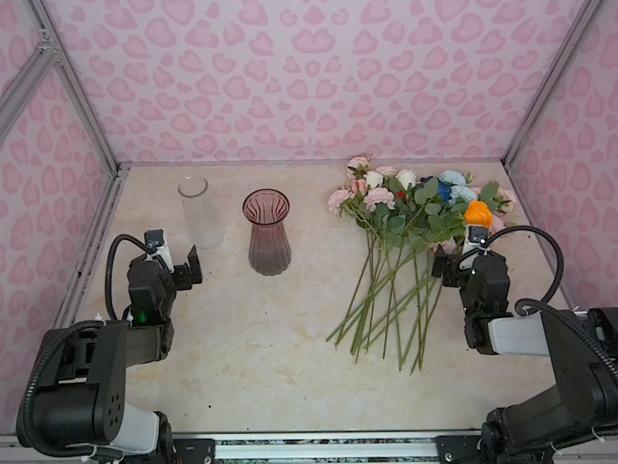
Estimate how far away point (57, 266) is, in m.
1.013
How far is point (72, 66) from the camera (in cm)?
101.1
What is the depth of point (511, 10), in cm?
93.4
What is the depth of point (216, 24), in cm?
95.5
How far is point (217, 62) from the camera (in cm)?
102.7
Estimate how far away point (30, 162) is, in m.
0.906
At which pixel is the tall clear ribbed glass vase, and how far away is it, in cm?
(192, 186), 92.1 cm
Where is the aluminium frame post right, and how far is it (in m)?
(545, 97), 1.066 m
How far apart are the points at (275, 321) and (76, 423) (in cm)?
52.8
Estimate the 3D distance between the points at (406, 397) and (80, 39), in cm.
106.2
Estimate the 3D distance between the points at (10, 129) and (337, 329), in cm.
76.8
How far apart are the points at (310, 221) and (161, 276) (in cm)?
47.2
